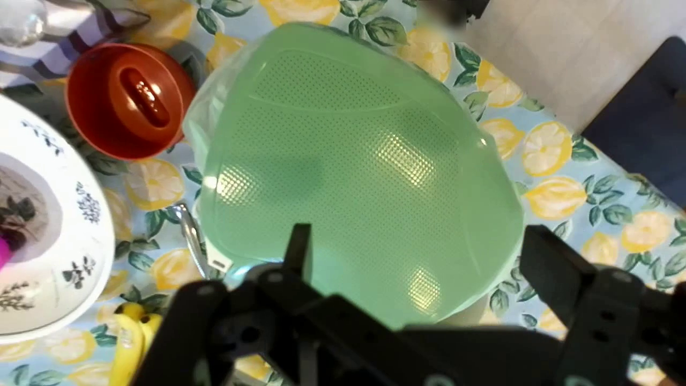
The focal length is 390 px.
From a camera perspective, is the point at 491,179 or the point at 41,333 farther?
the point at 41,333

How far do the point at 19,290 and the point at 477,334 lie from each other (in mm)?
650

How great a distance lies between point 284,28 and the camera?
0.281 metres

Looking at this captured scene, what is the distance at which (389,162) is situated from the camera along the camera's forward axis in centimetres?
30.6

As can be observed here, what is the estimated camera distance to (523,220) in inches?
13.55

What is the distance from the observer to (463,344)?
3.59 inches

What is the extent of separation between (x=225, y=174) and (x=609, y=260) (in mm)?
621

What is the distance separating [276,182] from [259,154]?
25 mm

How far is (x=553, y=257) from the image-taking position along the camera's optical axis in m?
0.137

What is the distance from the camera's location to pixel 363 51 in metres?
0.286

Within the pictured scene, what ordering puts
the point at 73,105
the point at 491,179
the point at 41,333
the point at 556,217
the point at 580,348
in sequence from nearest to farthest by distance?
1. the point at 580,348
2. the point at 491,179
3. the point at 73,105
4. the point at 41,333
5. the point at 556,217

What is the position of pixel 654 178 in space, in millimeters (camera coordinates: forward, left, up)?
(1469, -1157, 58)

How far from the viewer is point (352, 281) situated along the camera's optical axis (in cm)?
34.0

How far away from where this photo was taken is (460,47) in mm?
494

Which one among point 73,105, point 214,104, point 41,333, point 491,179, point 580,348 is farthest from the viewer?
point 41,333

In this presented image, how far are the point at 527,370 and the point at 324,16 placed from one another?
46.4 centimetres

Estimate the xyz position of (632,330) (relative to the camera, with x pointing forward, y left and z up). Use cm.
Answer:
(8.7, -6.4, -3.0)

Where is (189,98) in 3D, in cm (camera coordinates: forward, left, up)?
(45.2, 17.8, 11.0)

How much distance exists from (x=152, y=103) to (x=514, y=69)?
3.821 ft

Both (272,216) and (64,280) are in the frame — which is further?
(64,280)

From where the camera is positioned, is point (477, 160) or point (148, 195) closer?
point (477, 160)

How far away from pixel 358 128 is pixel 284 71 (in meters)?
0.068

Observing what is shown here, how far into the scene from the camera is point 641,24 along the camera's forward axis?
1272 millimetres
